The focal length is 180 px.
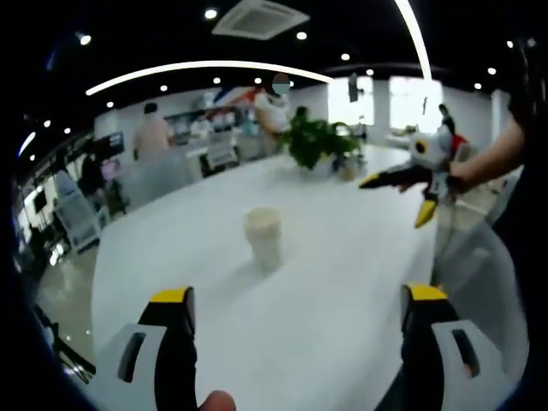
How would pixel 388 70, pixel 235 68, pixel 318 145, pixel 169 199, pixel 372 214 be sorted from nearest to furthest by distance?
pixel 372 214
pixel 318 145
pixel 169 199
pixel 388 70
pixel 235 68

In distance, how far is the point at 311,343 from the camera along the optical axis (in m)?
0.221

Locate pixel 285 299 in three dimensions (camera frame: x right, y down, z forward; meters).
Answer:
(-0.013, 0.160, 0.303)

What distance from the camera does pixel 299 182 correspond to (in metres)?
0.835

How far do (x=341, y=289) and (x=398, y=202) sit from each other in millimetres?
450

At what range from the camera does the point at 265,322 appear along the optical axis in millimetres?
261

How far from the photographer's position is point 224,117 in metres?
4.719

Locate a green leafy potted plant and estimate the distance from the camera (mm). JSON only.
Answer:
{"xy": [317, 143], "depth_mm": 740}

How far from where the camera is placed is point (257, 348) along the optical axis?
21.6 centimetres

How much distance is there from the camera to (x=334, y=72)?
4.480 meters

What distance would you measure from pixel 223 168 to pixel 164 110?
310.8 cm

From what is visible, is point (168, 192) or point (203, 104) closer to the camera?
point (168, 192)

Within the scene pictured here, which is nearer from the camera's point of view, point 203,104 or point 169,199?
point 169,199

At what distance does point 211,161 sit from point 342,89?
4.775 m

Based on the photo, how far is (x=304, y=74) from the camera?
167.02 inches

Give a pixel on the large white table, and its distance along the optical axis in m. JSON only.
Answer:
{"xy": [342, 282], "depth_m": 0.325}

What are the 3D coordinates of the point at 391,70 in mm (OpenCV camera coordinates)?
(2845, -4040, 3501)

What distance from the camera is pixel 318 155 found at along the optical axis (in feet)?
2.586

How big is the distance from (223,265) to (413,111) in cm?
566.8
